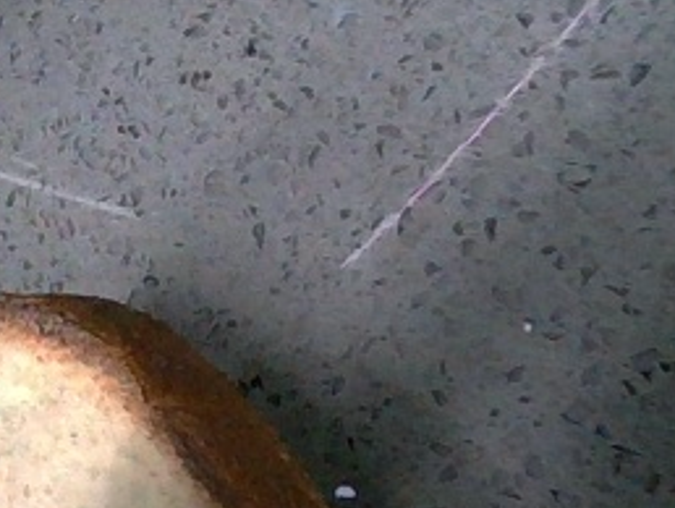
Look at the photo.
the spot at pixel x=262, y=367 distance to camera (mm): 146
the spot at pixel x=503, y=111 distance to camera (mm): 135
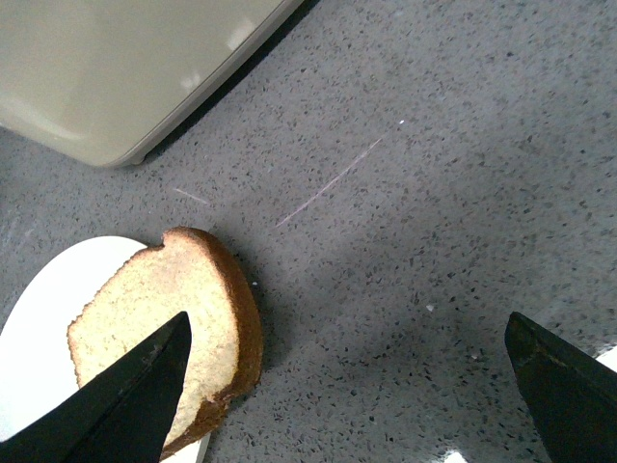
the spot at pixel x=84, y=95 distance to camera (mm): 204
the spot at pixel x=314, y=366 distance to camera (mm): 187
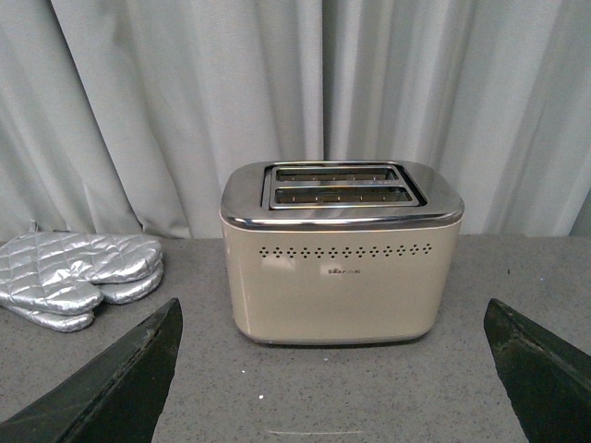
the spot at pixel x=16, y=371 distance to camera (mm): 412
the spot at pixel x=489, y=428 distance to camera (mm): 354
